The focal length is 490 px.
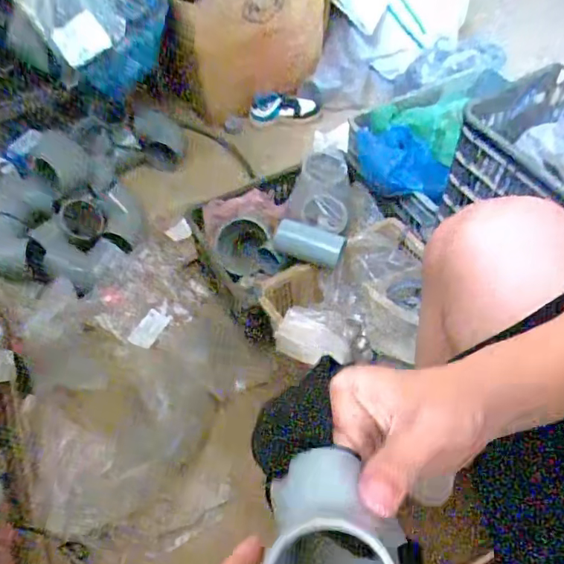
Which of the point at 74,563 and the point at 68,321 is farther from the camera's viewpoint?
the point at 68,321

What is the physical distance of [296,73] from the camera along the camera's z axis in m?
1.674

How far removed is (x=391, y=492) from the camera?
0.658 ft

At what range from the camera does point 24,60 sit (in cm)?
129.7

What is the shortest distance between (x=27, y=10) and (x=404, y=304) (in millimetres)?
1034

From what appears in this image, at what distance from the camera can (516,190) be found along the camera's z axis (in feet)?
2.491

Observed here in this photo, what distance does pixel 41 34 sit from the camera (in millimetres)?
1227

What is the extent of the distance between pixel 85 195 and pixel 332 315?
0.691 metres

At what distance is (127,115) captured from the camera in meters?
1.405

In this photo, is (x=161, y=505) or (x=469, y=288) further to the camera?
(x=161, y=505)

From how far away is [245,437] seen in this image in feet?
3.196

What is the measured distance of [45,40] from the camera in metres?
1.245

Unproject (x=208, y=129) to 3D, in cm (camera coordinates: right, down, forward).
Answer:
(-21.2, -42.7, 155.0)

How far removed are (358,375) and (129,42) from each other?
1260 mm

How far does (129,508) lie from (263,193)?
0.727m

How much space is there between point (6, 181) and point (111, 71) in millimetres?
429

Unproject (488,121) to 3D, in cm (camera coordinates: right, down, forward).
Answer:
(34.3, -25.4, 85.7)

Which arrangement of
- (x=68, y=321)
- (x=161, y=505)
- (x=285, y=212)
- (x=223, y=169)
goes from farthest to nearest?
(x=223, y=169)
(x=285, y=212)
(x=68, y=321)
(x=161, y=505)

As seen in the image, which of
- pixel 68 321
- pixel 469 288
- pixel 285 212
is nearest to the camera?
pixel 469 288

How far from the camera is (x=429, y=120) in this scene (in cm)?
124.9

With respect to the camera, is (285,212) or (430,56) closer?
(285,212)

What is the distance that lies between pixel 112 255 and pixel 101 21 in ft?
1.704

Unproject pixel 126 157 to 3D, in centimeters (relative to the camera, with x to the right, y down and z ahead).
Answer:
(-43.1, -32.9, 146.6)
